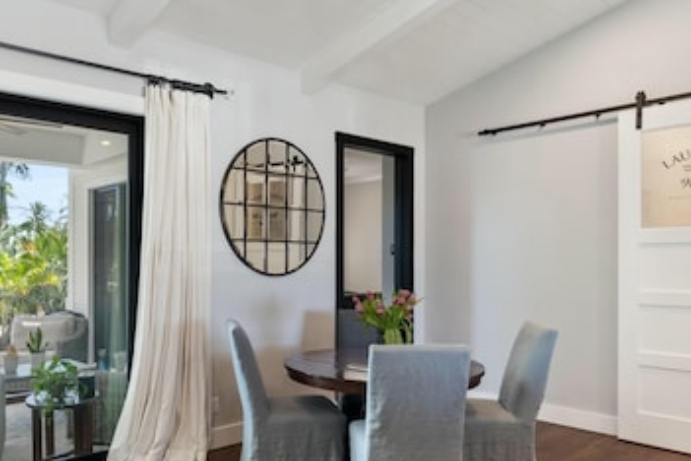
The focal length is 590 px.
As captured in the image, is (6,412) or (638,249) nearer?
(6,412)

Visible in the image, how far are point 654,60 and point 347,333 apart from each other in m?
2.78

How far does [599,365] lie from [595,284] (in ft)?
1.94

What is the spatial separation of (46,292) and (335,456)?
1847 millimetres

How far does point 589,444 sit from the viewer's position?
4.13 metres

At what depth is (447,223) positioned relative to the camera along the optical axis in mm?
5319

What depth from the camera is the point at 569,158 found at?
4.72m

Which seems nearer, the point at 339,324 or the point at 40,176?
the point at 40,176

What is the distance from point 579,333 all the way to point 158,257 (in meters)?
3.16

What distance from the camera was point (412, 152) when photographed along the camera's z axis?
539 cm

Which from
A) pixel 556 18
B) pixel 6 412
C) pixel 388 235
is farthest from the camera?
pixel 388 235

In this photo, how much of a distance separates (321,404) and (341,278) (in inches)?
63.1

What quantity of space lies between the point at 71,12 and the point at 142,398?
221 centimetres

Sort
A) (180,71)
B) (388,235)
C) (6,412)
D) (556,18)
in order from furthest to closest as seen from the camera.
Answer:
(388,235) → (556,18) → (180,71) → (6,412)

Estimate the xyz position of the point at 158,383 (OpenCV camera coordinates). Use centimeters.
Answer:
(-112, 91, 332)

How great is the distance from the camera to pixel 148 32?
11.5 feet

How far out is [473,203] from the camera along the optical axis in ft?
17.0

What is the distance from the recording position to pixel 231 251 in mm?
3884

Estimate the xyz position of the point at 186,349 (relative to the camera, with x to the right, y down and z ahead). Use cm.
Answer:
(-98, 73, 344)

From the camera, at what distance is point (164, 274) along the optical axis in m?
3.38

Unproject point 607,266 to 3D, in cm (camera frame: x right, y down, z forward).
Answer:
(185, 28, 451)

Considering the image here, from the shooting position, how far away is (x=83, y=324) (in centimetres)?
329

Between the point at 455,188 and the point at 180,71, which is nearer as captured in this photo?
the point at 180,71
